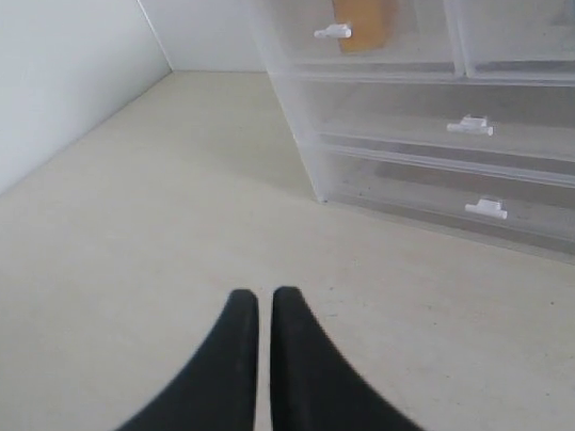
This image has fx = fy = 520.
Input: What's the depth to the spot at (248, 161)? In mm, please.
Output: 655 mm
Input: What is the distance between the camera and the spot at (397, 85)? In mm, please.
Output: 378 mm
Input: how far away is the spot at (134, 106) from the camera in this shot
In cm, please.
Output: 97.6 cm
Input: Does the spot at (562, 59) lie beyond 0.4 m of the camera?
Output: No
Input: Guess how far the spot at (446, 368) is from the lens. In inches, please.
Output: 13.8 in
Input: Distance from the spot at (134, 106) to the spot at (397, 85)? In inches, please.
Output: 28.0 in
